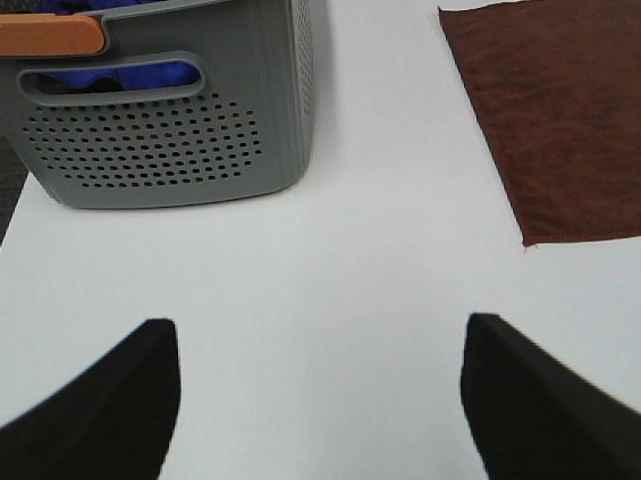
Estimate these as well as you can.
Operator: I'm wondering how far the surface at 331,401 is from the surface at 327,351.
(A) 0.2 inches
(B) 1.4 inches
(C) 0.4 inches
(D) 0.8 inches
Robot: (B)
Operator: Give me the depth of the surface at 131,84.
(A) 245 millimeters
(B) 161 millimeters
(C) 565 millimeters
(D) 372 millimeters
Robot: (D)
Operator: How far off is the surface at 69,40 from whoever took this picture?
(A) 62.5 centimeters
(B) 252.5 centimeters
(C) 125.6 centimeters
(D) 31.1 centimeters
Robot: (D)
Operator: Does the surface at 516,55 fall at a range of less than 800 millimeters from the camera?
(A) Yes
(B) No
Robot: (A)
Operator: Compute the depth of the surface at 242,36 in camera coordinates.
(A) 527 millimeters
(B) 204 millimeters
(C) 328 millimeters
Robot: (C)
